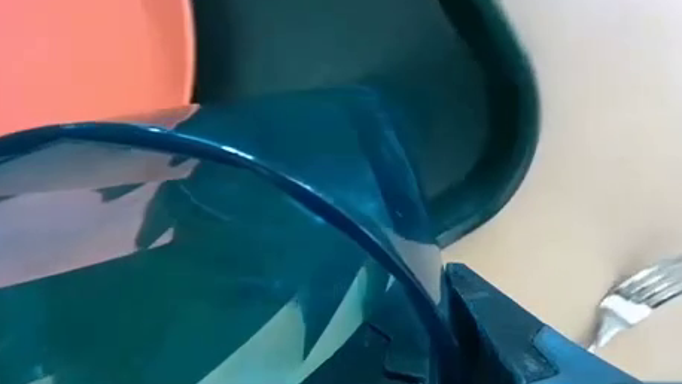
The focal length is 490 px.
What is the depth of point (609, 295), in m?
0.304
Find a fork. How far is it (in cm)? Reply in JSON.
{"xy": [678, 274], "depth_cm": 29.8}
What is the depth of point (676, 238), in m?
0.295
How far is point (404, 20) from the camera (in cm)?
27.0
